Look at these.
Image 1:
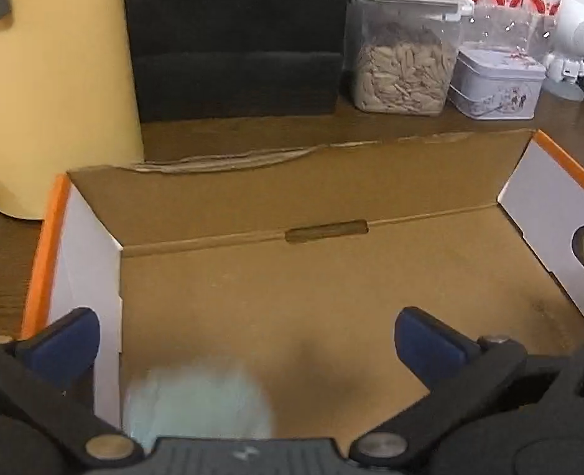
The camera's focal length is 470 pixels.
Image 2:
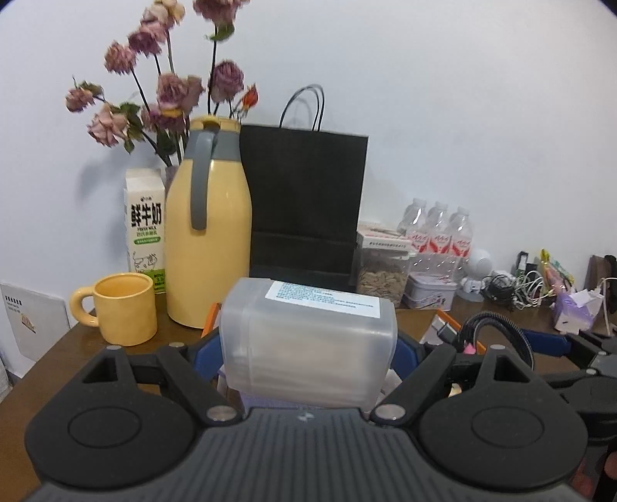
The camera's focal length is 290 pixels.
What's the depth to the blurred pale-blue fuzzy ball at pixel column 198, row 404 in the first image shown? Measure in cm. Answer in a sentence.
Looking through the camera, the blurred pale-blue fuzzy ball at pixel column 198, row 404 in the first image shown is about 22.1 centimetres away.
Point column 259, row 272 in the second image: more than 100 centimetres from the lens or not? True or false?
False
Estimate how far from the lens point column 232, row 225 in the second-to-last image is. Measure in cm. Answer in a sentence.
Along the camera's viewing axis, point column 232, row 225 in the second-to-last image is 29.7 centimetres out.
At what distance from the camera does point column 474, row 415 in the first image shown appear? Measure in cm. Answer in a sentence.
Point column 474, row 415 in the first image shown has a depth from the camera of 7.5 centimetres.
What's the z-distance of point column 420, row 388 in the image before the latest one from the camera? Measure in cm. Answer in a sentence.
The depth at point column 420, row 388 in the image before the latest one is 23.5 centimetres.
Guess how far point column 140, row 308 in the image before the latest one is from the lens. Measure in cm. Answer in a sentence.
From where the picture was taken, point column 140, row 308 in the image before the latest one is about 25.9 centimetres away.
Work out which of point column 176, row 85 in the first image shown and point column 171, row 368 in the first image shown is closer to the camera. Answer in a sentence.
Of point column 176, row 85 in the first image shown and point column 171, row 368 in the first image shown, the shallower in depth is point column 171, row 368 in the first image shown.
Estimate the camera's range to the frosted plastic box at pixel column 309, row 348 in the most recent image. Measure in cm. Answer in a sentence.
Relative to the camera, the frosted plastic box at pixel column 309, row 348 in the most recent image sits at a depth of 11.5 centimetres.
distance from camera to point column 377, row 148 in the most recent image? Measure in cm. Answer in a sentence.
The distance from the camera to point column 377, row 148 in the most recent image is 60.3 centimetres.
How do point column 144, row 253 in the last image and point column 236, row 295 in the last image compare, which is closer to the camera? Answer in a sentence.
Between point column 144, row 253 in the last image and point column 236, row 295 in the last image, the one more in the foreground is point column 236, row 295 in the last image.
